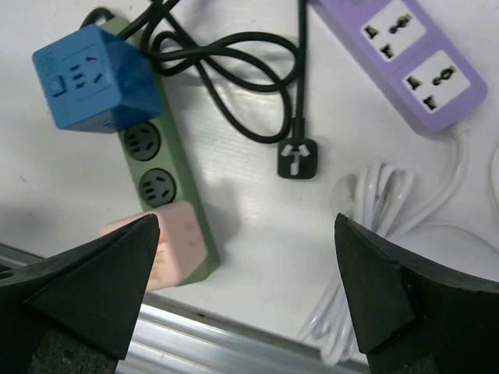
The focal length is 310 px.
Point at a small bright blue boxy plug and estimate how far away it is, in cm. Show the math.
Location: (96, 78)
Endpoints: (79, 30), (115, 131)
Span in the image = sqrt((115 - 79)**2 + (131 - 30)**2) = 107 px
True span ~ 7.9 cm
Distance = focal length * true span / span in the image = 310 * 7.9 / 107 = 22.9 cm
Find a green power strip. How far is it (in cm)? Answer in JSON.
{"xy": [170, 159], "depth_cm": 27.5}
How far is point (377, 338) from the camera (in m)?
0.096
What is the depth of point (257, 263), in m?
0.298
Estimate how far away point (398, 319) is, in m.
0.082
